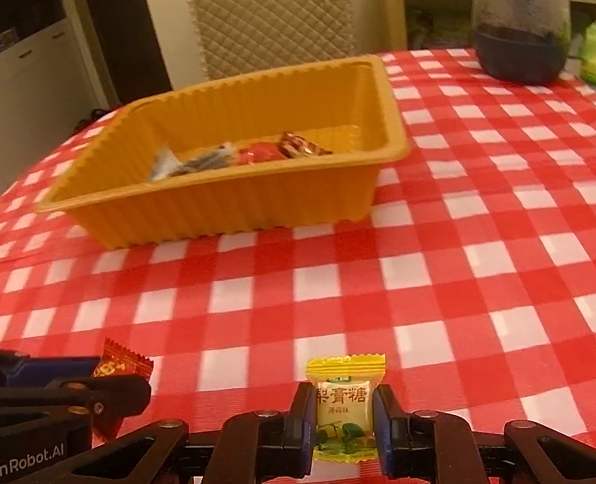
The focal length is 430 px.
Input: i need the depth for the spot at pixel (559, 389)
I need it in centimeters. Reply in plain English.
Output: The estimated depth of the spot at pixel (559, 389) from the camera is 18.1 centimetres.
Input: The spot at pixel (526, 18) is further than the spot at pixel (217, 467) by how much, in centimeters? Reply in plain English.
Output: The range offset of the spot at pixel (526, 18) beyond the spot at pixel (217, 467) is 34.1 centimetres.
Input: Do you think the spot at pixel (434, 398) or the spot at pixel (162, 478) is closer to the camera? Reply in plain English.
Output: Of the spot at pixel (434, 398) and the spot at pixel (162, 478), the lower depth value goes to the spot at pixel (162, 478).
